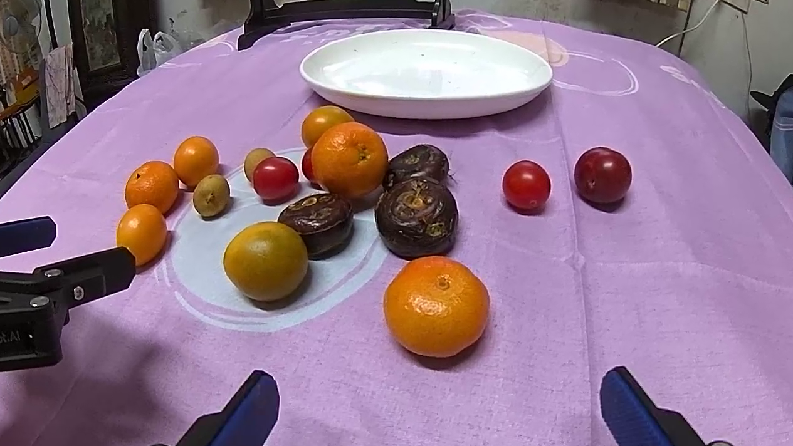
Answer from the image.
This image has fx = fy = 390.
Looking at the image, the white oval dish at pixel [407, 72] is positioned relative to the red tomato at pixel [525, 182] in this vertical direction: up.
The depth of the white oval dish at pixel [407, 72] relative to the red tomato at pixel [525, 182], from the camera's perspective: farther.
